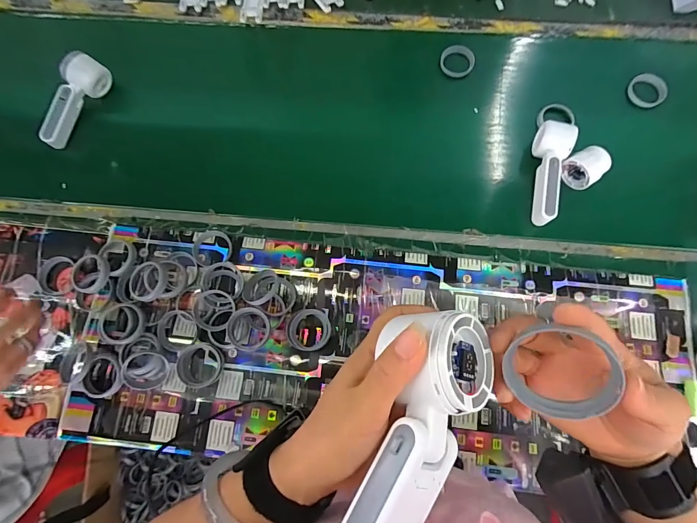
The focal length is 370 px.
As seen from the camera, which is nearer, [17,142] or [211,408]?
[211,408]

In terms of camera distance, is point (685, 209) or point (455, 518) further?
point (685, 209)

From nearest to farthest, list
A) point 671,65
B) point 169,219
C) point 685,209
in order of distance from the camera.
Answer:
point 169,219
point 671,65
point 685,209

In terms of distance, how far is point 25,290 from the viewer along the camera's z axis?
0.558 meters

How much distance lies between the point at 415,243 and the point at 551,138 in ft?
0.892

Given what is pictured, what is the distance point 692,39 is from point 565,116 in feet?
0.960

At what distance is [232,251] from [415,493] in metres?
0.456

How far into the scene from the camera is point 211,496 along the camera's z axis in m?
0.238

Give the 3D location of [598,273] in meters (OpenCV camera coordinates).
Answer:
(0.378, 0.018, 0.554)

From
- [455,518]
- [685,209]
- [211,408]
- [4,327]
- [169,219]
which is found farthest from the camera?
[685,209]

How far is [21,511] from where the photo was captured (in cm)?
73.1

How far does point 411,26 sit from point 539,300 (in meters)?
0.550

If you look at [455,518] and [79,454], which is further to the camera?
[79,454]

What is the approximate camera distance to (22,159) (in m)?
0.742

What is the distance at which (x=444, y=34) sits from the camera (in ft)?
2.255

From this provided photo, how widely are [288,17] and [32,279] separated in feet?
2.101

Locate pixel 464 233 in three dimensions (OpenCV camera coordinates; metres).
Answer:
(0.185, -0.045, 0.582)

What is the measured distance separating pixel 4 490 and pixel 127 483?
0.402m

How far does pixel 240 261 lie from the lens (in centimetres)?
56.8

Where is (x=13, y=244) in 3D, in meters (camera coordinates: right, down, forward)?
(-0.531, -0.027, 0.581)

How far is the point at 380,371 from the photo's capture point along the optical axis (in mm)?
198

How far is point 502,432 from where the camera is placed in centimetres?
50.1

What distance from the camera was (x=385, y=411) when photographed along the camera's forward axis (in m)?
0.202
